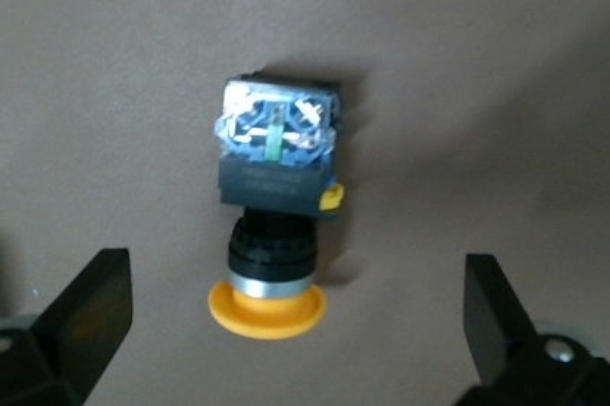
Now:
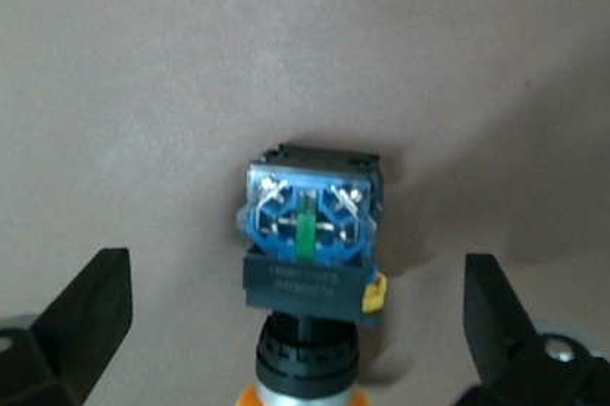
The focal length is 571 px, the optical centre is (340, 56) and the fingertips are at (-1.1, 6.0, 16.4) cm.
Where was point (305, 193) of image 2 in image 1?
[275, 106]
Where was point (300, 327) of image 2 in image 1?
[267, 221]
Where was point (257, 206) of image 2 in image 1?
[233, 117]
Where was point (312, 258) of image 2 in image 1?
[279, 161]
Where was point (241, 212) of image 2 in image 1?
[219, 121]
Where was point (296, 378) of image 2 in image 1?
[262, 264]
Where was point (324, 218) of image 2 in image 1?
[290, 128]
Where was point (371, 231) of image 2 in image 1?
[330, 139]
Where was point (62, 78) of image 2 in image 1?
[59, 10]
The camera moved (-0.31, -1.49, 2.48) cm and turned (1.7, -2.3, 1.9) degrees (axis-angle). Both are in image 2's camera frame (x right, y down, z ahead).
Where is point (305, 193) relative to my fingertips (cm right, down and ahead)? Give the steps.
In image 1: (275, 106)
Lens distortion: small
With the camera's turn undone = (275, 106) rotated by (-1.7, 2.3, -1.9) degrees = (300, 125)
Parallax in y = 125 - 193 = -68 px
Pixels from centre = 125 - 56 = 69 px
Depth = (focal length * move down - pixels from centre * move ahead) / parallax = (571 * (-1.49) - 69 * 2.48) / (-68) = (-850.79 - 171.12) / (-68) = -1021.91 / (-68) = 15.0 cm
Right of the camera = (x - centre x) * depth / focal length = (305 - 340) * 15.0 / 571 = -0.9 cm
Down from the camera = (y - centre y) * depth / focal length = (193 - 56) * 15.0 / 571 = 3.6 cm
Offset = (right, down, depth) - fingertips = (-0.9, 3.6, 15.0) - (-1.1, 6.0, 16.4) = (0.2, -2.4, -1.4) cm
Would closing now pinch that exact spot? no
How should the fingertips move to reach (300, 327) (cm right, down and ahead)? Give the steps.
In image 1: (267, 221)
Lens distortion: small
With the camera's turn undone = (267, 221) rotated by (-1.7, 2.3, -1.9) degrees = (295, 241)
Parallax in y = 241 - 327 = -86 px
Pixels from centre = 241 - 56 = 185 px
Depth = (focal length * move down - pixels from centre * move ahead) / parallax = (571 * (-1.49) - 185 * 2.48) / (-86) = (-850.79 - 458.8) / (-86) = -1309.59 / (-86) = 15.2 cm
Right of the camera = (x - centre x) * depth / focal length = (300 - 340) * 15.2 / 571 = -1.1 cm
Down from the camera = (y - centre y) * depth / focal length = (327 - 56) * 15.2 / 571 = 7.2 cm
Offset = (right, down, depth) - fingertips = (-1.1, 7.2, 15.2) - (-1.1, 6.0, 16.4) = (0.0, 1.2, -1.2) cm
Would closing now pinch that exact spot? maybe
